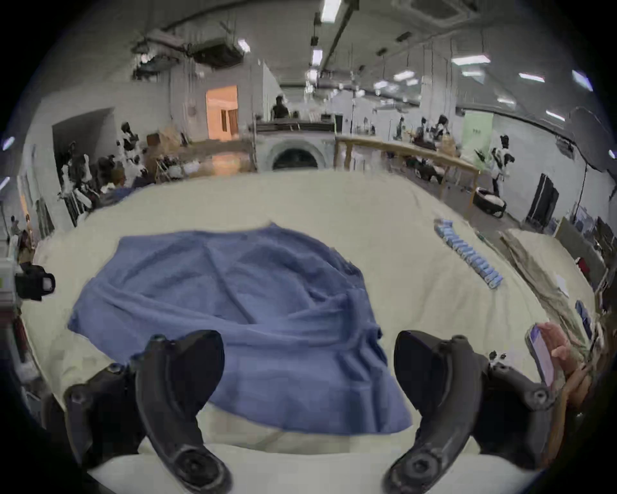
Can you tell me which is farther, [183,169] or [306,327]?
[183,169]

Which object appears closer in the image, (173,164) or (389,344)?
(389,344)

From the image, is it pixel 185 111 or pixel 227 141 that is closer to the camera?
pixel 227 141

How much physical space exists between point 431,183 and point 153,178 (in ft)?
19.09

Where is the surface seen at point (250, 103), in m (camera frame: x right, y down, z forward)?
(-1.831, -4.509, 4.385)

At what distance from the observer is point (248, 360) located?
0.18 meters

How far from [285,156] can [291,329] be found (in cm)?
131.0

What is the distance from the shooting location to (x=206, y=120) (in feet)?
14.68

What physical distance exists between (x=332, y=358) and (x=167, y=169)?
4914 millimetres

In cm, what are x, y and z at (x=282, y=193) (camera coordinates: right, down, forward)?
(-9.1, -18.8, 62.1)

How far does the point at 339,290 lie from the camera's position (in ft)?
0.83

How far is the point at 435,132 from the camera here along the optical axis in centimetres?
273.2

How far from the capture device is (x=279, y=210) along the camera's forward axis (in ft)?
1.67

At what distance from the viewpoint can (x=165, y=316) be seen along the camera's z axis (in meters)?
0.21

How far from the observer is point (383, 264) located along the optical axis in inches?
13.26

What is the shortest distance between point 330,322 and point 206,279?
0.678 ft

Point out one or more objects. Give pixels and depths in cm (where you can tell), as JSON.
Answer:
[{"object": "phone", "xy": [548, 355]}, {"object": "shirt", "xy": [233, 301], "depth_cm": 23.9}]

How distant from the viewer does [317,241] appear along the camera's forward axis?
303 millimetres
